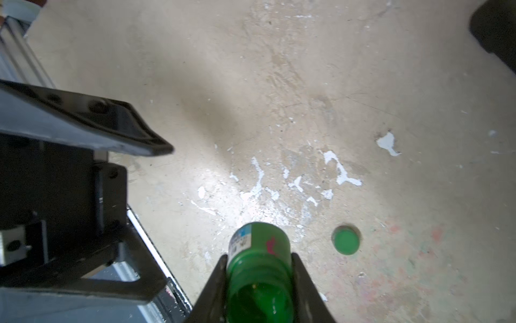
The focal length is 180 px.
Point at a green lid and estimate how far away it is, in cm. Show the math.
Position in the image: (346, 239)
Edge pixels: (333, 240), (359, 240)
Size in pixels = 359 - 333 = 26 px
Actual size ≈ 3.4 cm
Distance = focal length × actual size / size in pixels = 180 × 3.4 / 26 = 23.5 cm
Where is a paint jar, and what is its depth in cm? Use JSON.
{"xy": [258, 271], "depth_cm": 6.8}
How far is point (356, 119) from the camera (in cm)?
24.3
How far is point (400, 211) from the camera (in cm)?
23.7
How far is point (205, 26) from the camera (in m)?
0.281
